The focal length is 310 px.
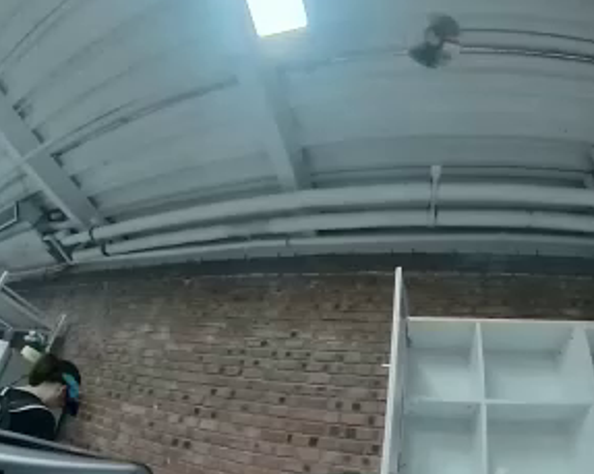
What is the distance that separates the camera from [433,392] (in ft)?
3.43

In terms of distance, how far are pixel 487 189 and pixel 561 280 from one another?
67.0cm

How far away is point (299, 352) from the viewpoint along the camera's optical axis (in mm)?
1452

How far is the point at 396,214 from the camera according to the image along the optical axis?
153.0 cm

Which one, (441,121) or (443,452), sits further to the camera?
(441,121)

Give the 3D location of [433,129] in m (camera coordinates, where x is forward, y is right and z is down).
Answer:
(1.563, 0.684, -0.587)

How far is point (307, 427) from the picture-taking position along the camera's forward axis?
116.6 centimetres

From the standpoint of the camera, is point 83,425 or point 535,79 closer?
point 535,79

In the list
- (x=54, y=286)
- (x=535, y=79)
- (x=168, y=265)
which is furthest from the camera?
(x=54, y=286)

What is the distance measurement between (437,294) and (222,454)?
1.31m

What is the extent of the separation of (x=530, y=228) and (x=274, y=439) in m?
1.64

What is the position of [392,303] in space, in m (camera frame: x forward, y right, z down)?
(1.502, 0.479, 0.322)

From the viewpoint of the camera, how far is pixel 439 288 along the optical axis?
1483 mm

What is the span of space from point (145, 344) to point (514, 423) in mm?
2019

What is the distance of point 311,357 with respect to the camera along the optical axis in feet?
4.64

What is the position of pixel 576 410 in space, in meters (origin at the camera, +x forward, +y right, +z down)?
(0.690, 0.948, 0.531)

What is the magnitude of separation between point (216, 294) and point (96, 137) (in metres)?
1.39

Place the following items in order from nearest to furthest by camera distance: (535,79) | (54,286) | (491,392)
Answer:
(491,392) → (535,79) → (54,286)

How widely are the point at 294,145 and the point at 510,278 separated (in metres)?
1.34

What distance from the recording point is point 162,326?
186.9 cm

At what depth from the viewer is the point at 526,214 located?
1.29 meters

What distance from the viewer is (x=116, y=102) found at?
184.2 cm
